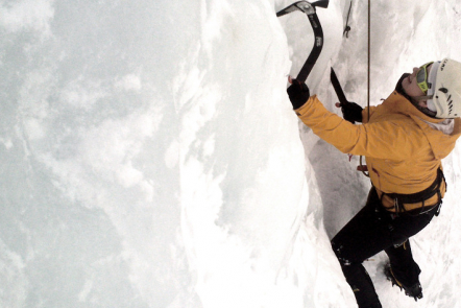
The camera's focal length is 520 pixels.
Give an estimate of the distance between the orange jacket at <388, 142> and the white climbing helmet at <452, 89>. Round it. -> About 0.3 m.
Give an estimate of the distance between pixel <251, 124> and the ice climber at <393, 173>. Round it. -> About 0.9 m.
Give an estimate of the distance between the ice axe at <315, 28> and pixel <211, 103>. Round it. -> About 0.7 m.
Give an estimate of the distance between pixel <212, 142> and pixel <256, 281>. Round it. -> About 0.6 m.
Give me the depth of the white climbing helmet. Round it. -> 2.1 m from the camera.
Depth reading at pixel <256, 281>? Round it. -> 1.9 m, roughly.
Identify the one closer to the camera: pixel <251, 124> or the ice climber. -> Pixel <251, 124> is closest.
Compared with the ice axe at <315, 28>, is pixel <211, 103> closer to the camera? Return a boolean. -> True
